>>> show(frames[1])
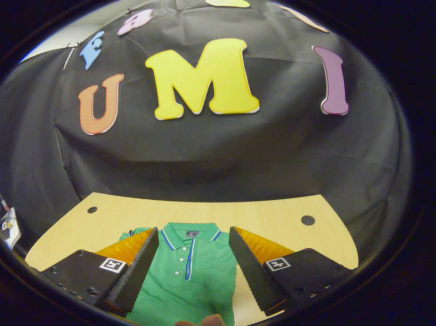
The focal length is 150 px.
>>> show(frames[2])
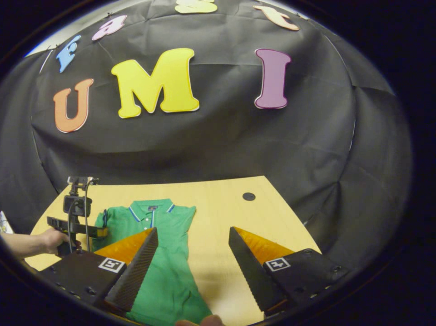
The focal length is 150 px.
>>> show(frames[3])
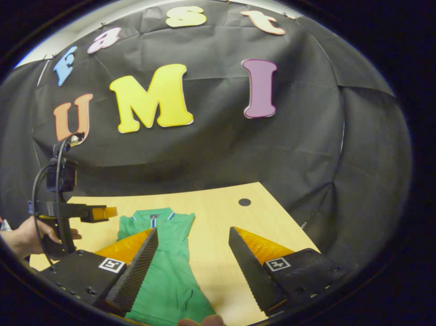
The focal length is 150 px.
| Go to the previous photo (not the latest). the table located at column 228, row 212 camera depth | 48.0 centimeters |
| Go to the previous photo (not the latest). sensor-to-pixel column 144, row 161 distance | 58.9 centimeters |
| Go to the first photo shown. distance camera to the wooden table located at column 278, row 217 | 42.0 centimeters |
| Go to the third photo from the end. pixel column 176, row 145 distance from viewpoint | 47.9 centimeters |
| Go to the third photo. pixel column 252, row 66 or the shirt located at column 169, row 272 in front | the shirt located at column 169, row 272 |
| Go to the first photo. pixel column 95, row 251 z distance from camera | 22.9 centimeters |
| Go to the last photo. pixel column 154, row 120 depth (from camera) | 53.5 centimeters |
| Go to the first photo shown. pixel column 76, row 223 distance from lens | 30.4 centimeters |
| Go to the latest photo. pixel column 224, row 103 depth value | 54.0 centimeters |
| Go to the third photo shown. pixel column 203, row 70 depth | 47.8 centimeters |
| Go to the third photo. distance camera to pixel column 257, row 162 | 69.4 centimeters |
